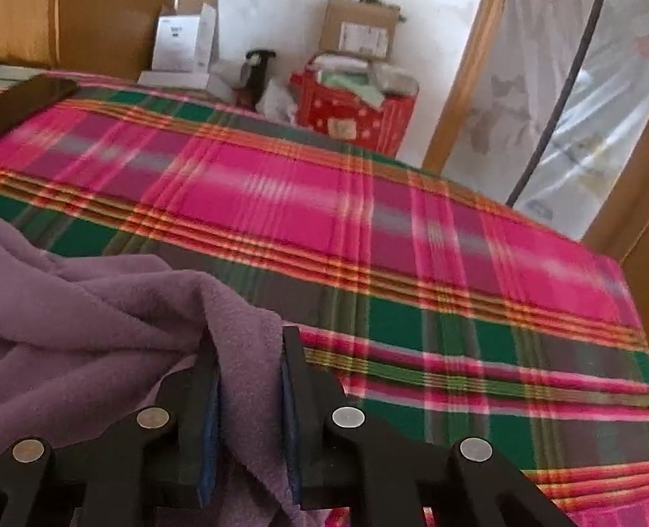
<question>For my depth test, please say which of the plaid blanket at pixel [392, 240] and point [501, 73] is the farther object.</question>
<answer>point [501, 73]</answer>
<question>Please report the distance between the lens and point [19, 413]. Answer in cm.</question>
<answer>about 10.4 cm</answer>
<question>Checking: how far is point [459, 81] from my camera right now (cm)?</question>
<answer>about 110.6 cm</answer>
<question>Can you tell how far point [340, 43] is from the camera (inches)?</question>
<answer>about 39.1 in</answer>
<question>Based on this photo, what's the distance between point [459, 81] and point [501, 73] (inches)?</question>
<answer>about 13.4 in</answer>
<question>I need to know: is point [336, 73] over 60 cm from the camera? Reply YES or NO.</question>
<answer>YES</answer>
